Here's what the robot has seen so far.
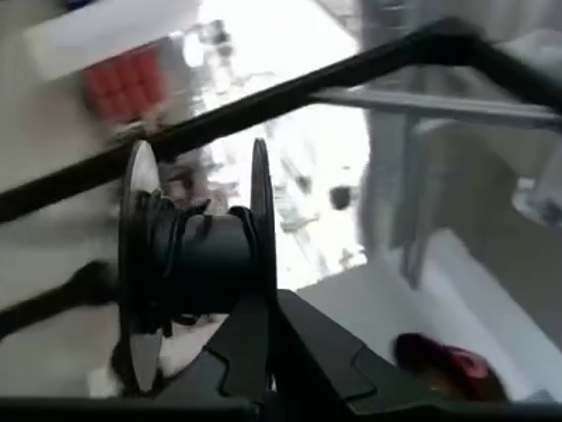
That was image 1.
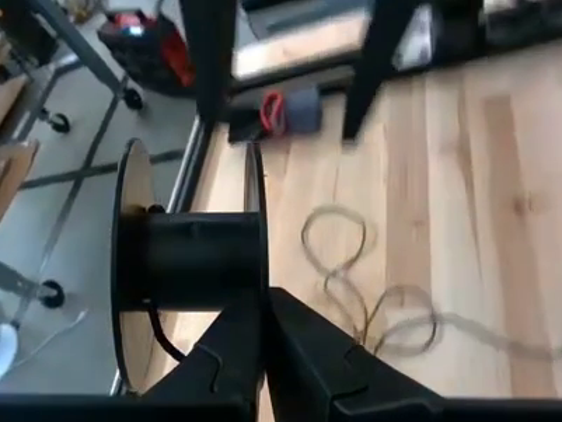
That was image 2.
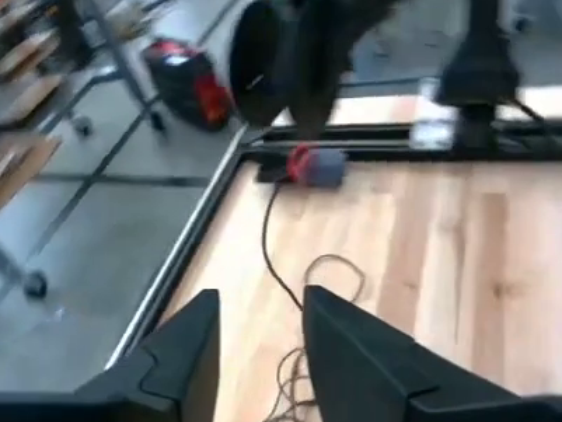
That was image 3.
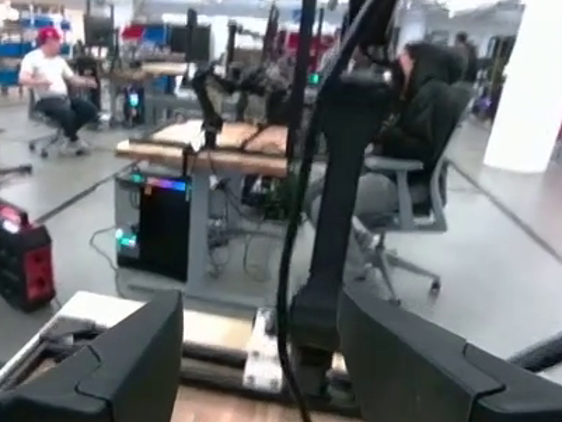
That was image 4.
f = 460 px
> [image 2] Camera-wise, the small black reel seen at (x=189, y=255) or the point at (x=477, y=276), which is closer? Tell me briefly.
The small black reel seen at (x=189, y=255), by the look of it.
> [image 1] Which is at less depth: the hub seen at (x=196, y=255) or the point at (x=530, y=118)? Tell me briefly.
Closer: the hub seen at (x=196, y=255)
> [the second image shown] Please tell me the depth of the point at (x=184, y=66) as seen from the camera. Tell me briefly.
Around 84.0 inches.
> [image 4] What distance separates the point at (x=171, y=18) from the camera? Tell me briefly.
Looks like 206.5 inches.
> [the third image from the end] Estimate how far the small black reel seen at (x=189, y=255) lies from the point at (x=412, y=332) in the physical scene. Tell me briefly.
My estimate is 14.3 inches.
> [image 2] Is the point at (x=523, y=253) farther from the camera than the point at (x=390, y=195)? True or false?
false
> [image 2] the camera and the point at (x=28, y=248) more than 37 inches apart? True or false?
true
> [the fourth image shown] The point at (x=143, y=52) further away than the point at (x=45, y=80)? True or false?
true
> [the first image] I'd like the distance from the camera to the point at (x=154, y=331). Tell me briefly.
4.8 inches.
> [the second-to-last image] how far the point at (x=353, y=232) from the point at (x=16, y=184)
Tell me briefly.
Roughly 59.3 inches.
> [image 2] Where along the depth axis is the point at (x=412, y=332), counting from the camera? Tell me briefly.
Depth: 17.1 inches.
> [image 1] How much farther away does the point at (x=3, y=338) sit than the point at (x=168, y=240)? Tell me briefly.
About 25.2 inches further away.
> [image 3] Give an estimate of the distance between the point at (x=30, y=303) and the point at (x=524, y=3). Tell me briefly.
Looks like 106.8 inches.
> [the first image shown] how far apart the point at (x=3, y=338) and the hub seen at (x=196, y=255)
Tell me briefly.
Just about 32.8 inches.
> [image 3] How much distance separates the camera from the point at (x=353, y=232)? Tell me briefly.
Roughly 25.1 inches.
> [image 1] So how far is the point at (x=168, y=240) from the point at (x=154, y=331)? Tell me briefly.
Estimated: 1.0 inches.
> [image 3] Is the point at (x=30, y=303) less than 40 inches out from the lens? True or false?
false
